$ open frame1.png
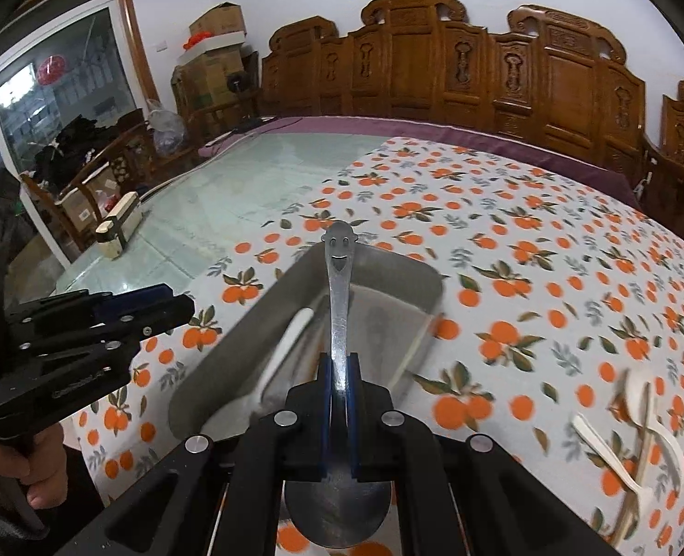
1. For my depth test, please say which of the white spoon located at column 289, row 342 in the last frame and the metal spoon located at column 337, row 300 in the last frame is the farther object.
The white spoon
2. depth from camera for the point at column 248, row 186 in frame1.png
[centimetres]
53.2 cm
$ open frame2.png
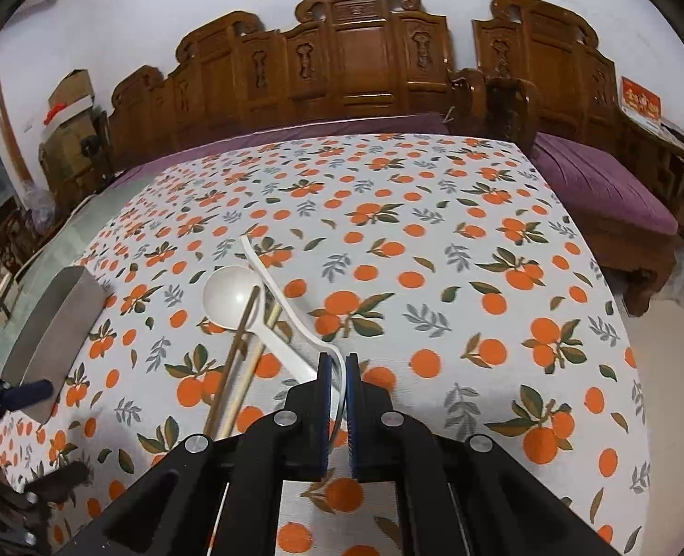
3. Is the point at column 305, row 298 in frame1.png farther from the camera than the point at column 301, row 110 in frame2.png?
No
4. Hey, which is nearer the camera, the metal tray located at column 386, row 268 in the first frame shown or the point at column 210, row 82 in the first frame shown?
The metal tray located at column 386, row 268 in the first frame shown
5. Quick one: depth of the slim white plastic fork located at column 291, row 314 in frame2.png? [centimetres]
21.4 cm
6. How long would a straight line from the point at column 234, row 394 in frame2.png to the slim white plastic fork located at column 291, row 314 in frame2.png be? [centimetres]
7.4 cm
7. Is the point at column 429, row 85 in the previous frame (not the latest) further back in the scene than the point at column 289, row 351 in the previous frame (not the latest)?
Yes
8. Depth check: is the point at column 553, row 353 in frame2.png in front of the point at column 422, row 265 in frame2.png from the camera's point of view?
Yes
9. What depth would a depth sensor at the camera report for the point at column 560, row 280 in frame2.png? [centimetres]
20.5 cm
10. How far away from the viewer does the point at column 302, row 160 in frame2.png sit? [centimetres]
45.6 cm
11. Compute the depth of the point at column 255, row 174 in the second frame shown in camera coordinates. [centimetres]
44.7 cm
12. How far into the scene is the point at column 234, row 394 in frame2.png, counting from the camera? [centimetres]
17.7 cm
